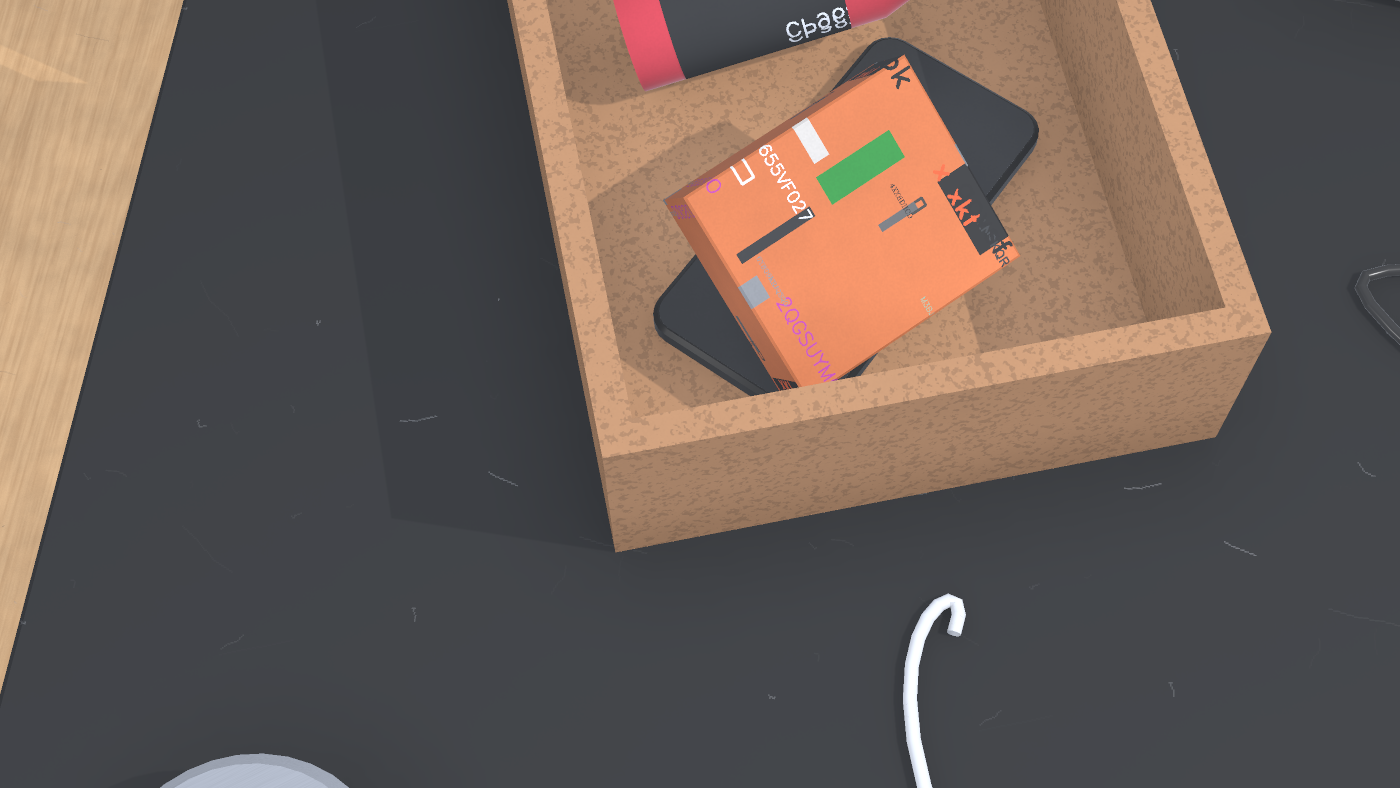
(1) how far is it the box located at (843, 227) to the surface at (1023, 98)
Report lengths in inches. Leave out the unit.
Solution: 4.8
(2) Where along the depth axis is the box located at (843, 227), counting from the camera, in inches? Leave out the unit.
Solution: 24.8
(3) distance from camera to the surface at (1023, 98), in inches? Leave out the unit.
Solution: 28.2
